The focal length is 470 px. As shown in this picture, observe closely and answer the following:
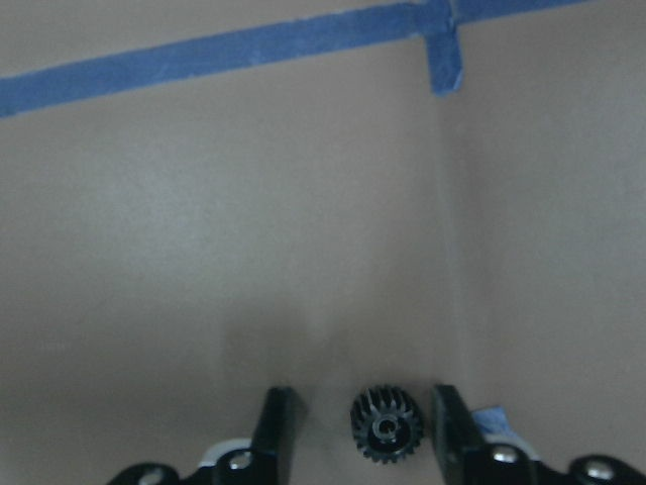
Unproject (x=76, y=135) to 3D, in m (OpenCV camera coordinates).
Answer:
(-0.070, -0.031, 0.132)

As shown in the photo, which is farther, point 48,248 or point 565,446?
point 565,446

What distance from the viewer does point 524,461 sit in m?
0.108

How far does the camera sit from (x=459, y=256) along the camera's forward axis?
0.145 meters

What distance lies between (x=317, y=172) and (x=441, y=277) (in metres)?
0.050

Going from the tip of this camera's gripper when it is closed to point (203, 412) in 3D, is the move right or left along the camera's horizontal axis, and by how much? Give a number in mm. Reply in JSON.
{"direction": "left", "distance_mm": 52}

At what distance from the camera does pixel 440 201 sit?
5.55 inches

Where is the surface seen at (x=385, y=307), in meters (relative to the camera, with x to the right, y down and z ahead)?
(0.019, 0.020, 0.146)

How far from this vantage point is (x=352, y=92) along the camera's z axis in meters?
0.134

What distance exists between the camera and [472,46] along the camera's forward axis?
133mm

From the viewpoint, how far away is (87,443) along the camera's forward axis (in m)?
0.150

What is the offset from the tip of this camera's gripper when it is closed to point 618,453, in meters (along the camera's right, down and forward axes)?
(0.089, 0.015, 0.001)

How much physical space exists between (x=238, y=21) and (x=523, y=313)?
0.122 m

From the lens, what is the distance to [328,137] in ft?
0.445

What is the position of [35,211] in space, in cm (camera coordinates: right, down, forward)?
(-8.4, -0.9, 13.5)

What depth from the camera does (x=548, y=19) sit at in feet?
0.435

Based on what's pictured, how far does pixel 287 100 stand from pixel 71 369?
0.105 m

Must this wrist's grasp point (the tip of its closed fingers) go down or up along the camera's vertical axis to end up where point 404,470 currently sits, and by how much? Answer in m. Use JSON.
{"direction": "down", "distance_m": 0.019}

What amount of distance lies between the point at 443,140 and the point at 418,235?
0.029 metres

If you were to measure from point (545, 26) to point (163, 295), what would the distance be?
0.136m

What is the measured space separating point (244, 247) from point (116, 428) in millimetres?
73

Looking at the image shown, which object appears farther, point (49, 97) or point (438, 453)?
point (438, 453)

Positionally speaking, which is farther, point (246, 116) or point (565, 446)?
point (565, 446)

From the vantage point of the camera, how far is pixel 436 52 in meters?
0.133

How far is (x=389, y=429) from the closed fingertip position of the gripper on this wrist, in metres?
0.014
